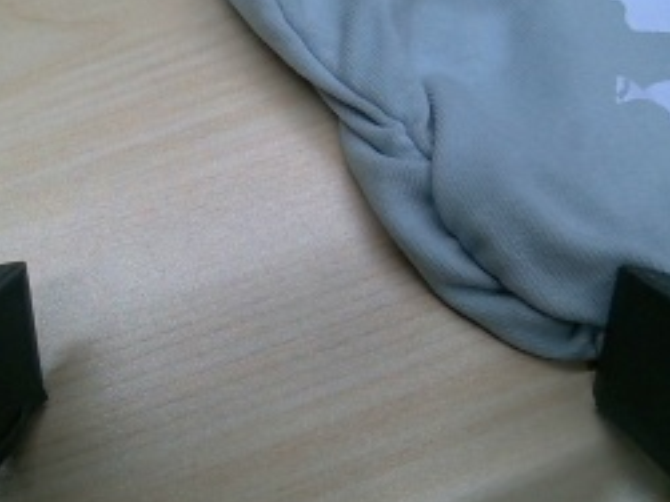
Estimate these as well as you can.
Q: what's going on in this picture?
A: a bunched-up grey-blue cloth with a pale print lies on a light wood-grain surface, with dark gripper fingers at the left and right edges.
Q: How far back from the lens is the cloth at pixel (500, 297)?
A: 10.3 centimeters.
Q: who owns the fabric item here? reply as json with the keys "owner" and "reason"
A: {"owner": null, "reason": "can't tell who owns it from a photo"}
Q: Could you tell me how far apart the surface at (447, 489) and the cloth at pixel (500, 297) really are?
A: 3.3 centimeters.
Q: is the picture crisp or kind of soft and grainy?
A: kind of soft and grainy
Q: What's the depth to the surface at (324, 89)?
A: 11.7 centimeters.
